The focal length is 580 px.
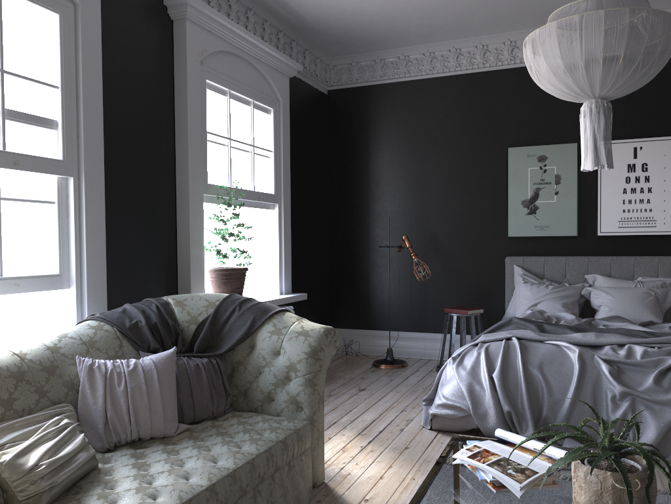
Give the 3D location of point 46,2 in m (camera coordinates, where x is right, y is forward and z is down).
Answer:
(-1.76, 3.54, -1.59)

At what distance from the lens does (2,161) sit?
10.7 ft

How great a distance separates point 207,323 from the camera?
143 inches

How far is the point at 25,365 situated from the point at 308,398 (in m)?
1.52

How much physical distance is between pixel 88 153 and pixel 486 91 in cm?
488

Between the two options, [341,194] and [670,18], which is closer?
[670,18]

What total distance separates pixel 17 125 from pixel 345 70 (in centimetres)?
500

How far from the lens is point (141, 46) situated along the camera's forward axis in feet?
14.7

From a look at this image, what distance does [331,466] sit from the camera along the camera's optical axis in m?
3.81

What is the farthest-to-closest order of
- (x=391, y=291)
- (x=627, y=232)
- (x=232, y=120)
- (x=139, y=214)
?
(x=391, y=291), (x=627, y=232), (x=232, y=120), (x=139, y=214)

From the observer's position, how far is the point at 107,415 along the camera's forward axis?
2884 millimetres

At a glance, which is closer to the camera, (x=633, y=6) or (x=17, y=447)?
(x=17, y=447)

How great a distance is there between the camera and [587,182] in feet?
21.7

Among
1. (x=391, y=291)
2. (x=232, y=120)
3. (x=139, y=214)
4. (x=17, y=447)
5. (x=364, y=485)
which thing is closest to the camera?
(x=17, y=447)

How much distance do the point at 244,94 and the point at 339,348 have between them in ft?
12.0

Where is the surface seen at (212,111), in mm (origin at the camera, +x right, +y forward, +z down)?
(-1099, 5199, -1356)

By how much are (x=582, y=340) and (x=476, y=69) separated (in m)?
3.88

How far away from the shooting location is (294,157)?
6.89 m

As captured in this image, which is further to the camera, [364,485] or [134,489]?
[364,485]

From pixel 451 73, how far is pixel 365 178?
167cm

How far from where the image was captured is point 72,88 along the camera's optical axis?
12.2 feet

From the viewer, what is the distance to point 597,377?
412 cm

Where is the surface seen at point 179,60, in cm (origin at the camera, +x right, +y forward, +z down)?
(-128, 480, -168)
